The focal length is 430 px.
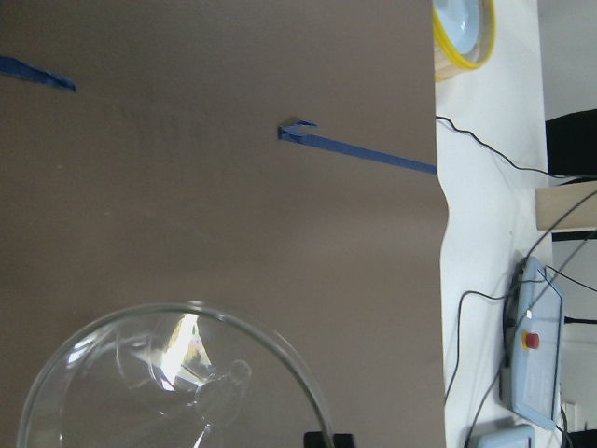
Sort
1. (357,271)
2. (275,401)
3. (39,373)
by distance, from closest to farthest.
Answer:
(39,373), (275,401), (357,271)

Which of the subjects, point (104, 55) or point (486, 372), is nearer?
point (104, 55)

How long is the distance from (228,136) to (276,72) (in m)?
0.072

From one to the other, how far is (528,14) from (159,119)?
1.075 m

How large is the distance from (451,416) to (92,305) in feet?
1.989

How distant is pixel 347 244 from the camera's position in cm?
36.4

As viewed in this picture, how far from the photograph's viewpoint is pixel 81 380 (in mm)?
221

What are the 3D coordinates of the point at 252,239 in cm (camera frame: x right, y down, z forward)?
(-3.2, 0.9, 29.9)

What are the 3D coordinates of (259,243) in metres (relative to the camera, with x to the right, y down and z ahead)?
(-0.027, 0.012, 0.303)

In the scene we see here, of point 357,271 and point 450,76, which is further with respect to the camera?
point 450,76

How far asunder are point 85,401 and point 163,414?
0.146 feet

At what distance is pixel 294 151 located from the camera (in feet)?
1.090

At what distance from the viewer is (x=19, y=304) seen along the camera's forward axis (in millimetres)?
205

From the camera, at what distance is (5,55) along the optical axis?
0.208m

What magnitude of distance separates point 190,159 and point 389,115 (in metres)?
0.224

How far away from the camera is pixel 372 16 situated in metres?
0.413

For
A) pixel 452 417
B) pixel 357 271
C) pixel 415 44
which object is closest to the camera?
pixel 357 271

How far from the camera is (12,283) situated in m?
0.204

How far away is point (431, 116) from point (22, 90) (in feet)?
1.264

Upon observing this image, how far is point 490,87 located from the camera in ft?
2.756

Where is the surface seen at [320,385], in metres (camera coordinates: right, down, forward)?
(0.017, 0.122, 0.332)

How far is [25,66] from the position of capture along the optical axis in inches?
8.42

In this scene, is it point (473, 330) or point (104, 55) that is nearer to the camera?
point (104, 55)
